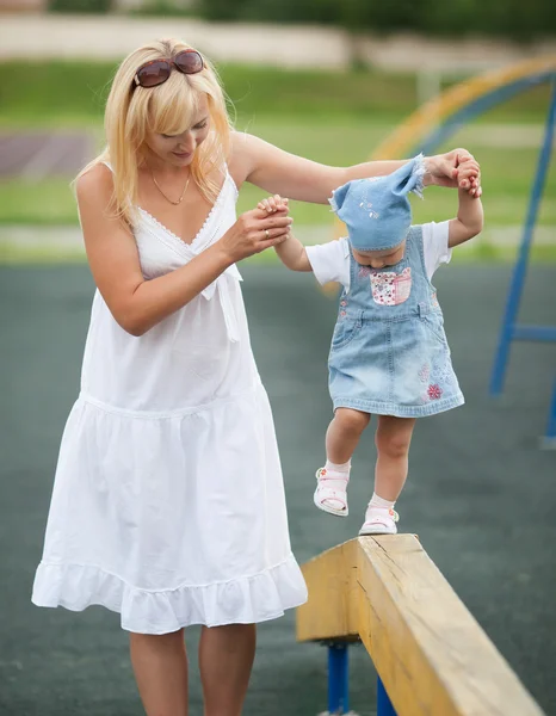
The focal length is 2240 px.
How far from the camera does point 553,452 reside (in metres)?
12.7

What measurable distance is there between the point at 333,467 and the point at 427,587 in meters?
1.09

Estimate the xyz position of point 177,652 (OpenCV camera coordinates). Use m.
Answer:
(-0.25, 0.72, 5.47)

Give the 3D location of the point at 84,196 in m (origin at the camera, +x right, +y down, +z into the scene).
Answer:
(-0.43, -0.36, 5.01)

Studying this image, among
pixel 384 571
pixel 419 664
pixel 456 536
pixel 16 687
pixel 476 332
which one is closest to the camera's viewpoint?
pixel 419 664

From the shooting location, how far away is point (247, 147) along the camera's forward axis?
539cm

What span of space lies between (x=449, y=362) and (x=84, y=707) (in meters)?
2.12

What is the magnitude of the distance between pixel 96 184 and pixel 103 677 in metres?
2.80

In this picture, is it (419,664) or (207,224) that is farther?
(207,224)

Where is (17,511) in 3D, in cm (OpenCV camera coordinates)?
(-125, 73, 1071)

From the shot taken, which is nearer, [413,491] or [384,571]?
[384,571]

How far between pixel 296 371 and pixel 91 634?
869 cm

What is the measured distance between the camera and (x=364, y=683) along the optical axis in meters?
7.33

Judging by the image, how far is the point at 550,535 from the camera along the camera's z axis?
10.1 meters

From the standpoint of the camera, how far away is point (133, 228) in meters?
5.01

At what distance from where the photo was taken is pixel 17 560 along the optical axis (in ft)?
30.9

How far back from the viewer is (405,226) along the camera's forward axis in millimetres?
5063

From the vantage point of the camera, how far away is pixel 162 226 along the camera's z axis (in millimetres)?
5053

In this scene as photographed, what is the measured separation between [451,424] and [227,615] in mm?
8758

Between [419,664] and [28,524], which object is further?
[28,524]

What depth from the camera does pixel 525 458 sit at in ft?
40.7

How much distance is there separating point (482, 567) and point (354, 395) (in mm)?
4109

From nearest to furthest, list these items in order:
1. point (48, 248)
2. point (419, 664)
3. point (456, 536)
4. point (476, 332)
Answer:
point (419, 664) → point (456, 536) → point (476, 332) → point (48, 248)
